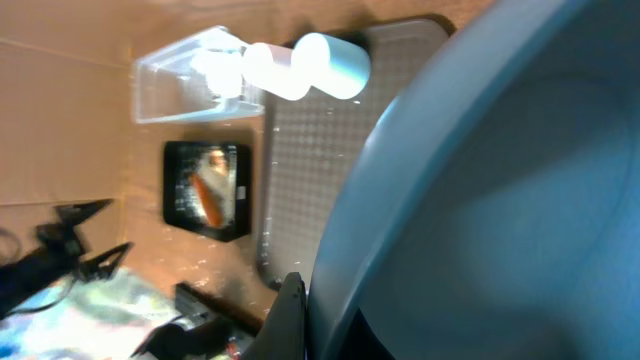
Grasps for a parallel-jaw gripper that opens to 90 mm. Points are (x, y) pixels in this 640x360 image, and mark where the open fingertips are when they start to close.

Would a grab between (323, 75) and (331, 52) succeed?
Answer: No

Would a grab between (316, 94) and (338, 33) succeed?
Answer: Yes

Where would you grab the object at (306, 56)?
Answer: [[315, 96], [340, 30]]

